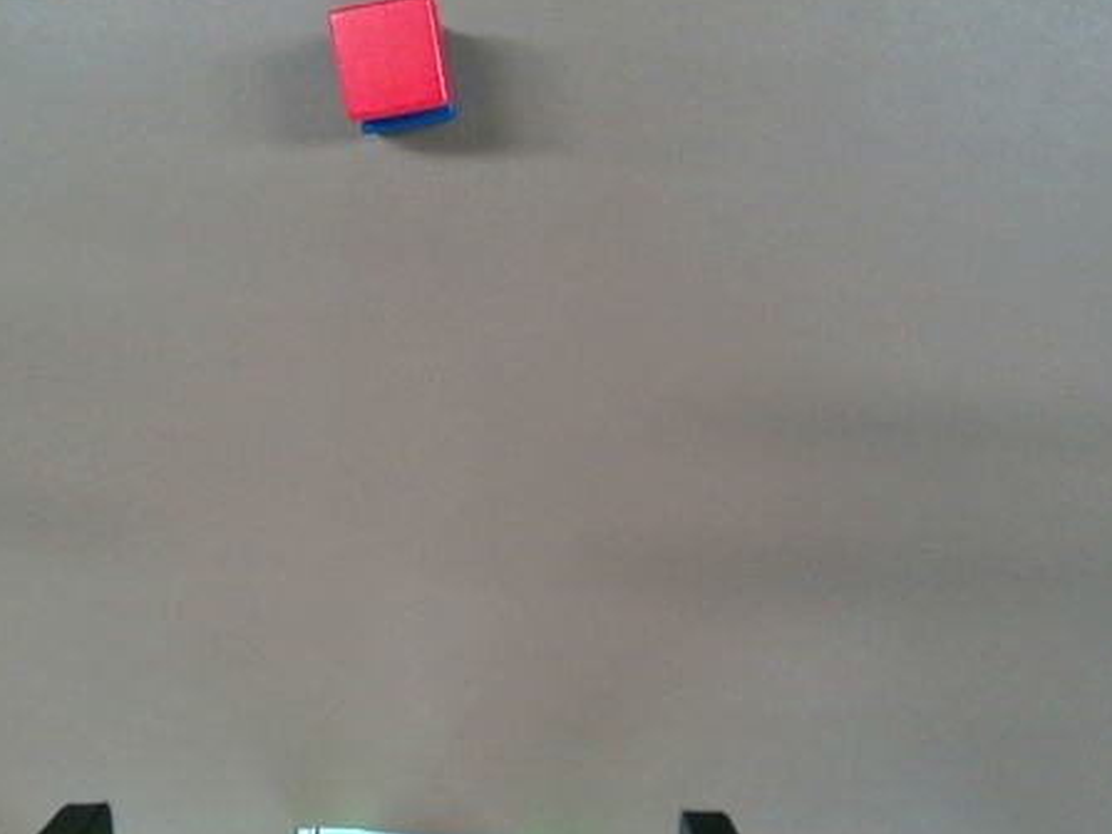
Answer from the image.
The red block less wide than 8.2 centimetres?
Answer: yep
